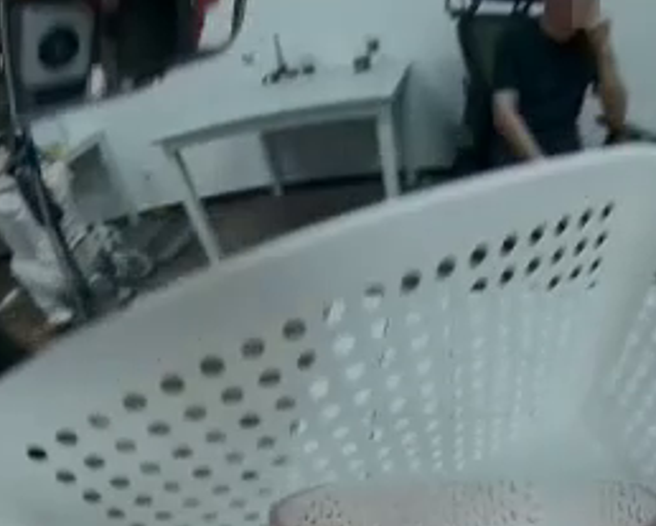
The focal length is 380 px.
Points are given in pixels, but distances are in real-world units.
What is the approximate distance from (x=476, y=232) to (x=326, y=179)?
2.638 meters

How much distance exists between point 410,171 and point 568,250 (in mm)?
2437

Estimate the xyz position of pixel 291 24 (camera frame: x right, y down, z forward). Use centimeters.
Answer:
(-27.1, -134.8, 219.9)

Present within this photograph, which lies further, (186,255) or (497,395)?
(186,255)

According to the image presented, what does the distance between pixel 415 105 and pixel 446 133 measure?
0.819ft

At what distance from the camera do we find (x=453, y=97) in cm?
219.7

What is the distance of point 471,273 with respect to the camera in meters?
0.154

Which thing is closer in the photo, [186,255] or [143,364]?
[143,364]

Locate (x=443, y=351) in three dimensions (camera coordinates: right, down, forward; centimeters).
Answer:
(5.3, 4.1, 17.1)

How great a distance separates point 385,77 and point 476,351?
173.7 centimetres

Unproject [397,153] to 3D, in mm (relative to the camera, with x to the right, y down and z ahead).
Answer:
(414, -701, 2471)

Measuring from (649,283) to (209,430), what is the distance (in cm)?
23.5

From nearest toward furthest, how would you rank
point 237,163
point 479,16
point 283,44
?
point 479,16 < point 283,44 < point 237,163

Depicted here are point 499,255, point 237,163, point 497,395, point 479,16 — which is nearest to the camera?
point 499,255

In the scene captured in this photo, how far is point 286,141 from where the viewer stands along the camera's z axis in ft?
8.632

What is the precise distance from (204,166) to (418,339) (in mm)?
2924

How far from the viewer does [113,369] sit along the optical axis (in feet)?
0.422

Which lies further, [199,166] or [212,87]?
[199,166]

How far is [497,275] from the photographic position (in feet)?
0.520

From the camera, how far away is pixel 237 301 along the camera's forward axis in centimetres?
13.2

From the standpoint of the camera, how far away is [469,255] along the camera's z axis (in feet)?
0.492

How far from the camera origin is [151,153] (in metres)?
2.835

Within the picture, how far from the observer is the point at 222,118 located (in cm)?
170.1
